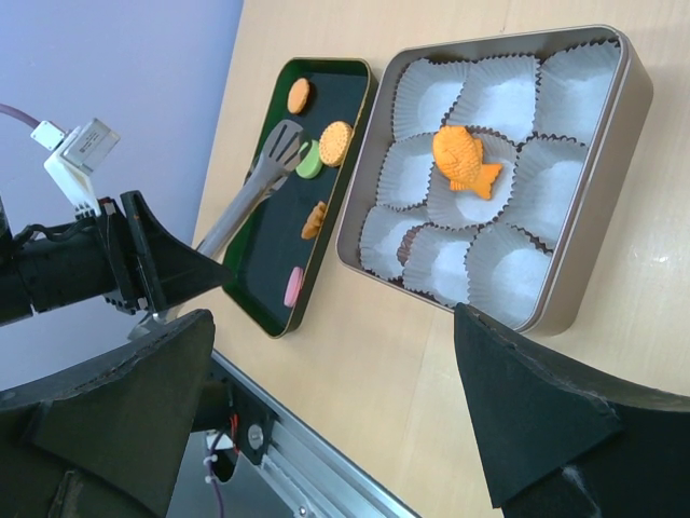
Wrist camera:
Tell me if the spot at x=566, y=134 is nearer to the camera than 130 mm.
no
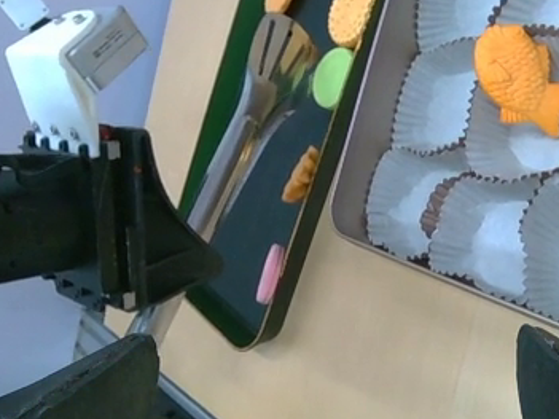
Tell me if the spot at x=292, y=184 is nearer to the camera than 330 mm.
no
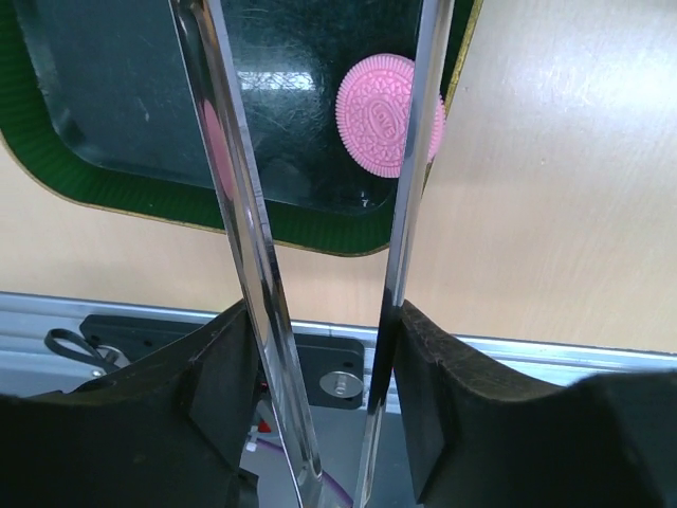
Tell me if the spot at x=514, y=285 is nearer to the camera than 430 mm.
yes
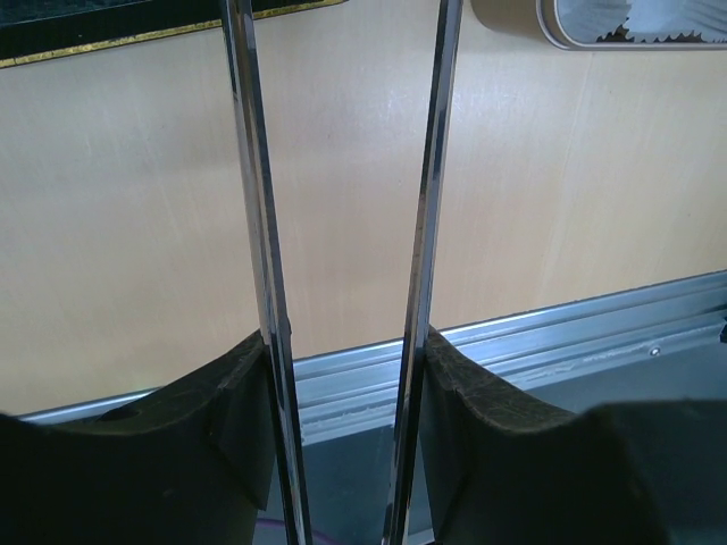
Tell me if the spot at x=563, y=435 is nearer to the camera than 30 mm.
no
